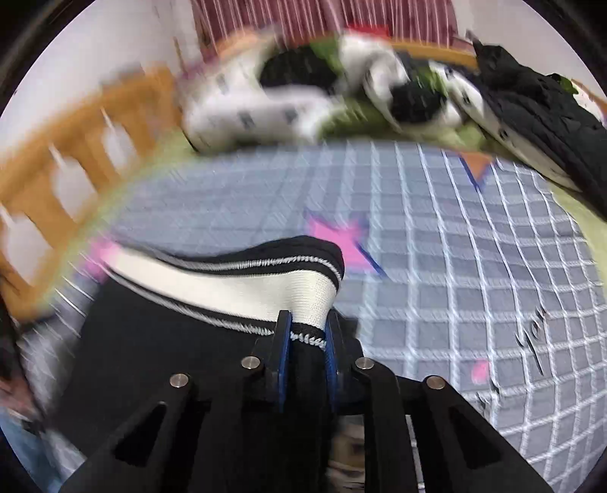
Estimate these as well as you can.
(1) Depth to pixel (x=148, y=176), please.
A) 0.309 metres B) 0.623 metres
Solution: B)
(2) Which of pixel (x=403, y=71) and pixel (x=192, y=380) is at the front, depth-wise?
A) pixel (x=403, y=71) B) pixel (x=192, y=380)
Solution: B)
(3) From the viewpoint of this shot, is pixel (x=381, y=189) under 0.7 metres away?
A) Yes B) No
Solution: A)
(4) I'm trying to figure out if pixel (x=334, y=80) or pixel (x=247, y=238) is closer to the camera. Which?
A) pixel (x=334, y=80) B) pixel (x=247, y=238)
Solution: B)
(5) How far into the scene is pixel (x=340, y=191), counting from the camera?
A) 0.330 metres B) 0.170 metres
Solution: A)
